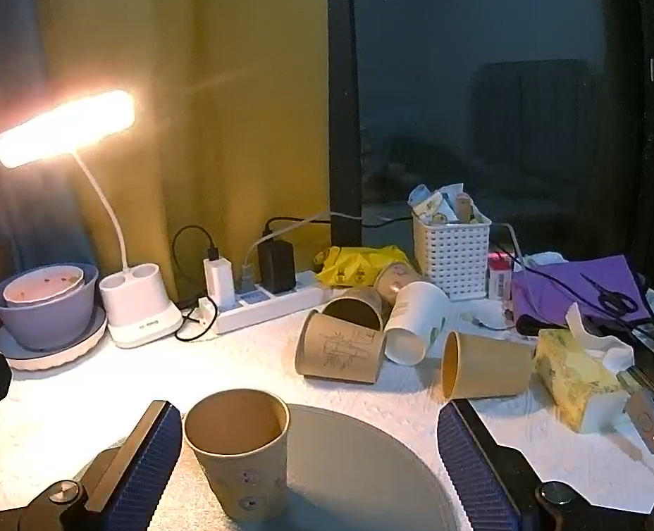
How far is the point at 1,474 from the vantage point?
0.287 meters

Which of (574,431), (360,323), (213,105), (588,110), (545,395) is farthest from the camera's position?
(588,110)

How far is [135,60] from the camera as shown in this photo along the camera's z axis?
459 mm

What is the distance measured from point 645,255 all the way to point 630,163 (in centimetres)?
24.6

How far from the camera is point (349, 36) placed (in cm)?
59.8

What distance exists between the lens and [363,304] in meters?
0.482

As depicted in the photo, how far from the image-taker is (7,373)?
4.32 inches

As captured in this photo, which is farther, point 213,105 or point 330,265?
point 330,265

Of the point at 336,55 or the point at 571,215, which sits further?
the point at 571,215

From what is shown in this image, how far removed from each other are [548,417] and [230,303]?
16.46 inches

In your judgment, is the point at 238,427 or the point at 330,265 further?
the point at 330,265

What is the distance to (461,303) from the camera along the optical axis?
1.977 feet

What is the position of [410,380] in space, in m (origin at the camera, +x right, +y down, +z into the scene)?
(0.089, 0.121, 0.445)

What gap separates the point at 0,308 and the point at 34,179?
0.658 feet

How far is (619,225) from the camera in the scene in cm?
99.4

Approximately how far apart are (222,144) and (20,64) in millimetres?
309

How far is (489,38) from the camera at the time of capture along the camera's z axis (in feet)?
2.736

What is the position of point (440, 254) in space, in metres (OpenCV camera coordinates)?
(0.157, -0.016, 0.591)

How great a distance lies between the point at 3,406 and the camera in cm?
38.1

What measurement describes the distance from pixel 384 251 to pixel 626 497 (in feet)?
1.515

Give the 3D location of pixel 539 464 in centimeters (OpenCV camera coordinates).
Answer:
(18.2, 16.5, 30.9)

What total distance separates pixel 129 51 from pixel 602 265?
0.717 m

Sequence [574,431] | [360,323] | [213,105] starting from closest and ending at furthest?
[574,431], [360,323], [213,105]
